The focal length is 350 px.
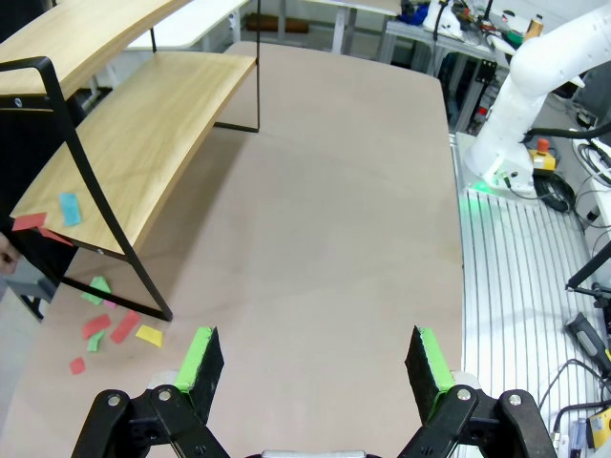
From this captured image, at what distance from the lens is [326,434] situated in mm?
361

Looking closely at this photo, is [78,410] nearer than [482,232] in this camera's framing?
Yes

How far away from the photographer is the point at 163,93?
1.467 ft

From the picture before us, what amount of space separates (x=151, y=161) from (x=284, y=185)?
254mm

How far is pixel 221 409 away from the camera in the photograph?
366 mm

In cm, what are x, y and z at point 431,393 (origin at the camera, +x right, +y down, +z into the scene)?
(4.1, 5.3, 10.2)

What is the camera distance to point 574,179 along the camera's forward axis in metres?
0.867

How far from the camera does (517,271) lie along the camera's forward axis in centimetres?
69.0

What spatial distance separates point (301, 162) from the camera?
2.008ft

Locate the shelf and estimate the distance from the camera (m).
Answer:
(144, 134), 0.391 m

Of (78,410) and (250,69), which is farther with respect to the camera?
(250,69)

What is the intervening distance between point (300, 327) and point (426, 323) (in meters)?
0.175

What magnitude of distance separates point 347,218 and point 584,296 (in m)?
0.662

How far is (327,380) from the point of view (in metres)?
0.400

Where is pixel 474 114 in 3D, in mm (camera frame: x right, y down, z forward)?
(1133, -831, 2116)

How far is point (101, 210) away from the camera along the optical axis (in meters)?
0.235

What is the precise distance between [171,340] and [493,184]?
824mm
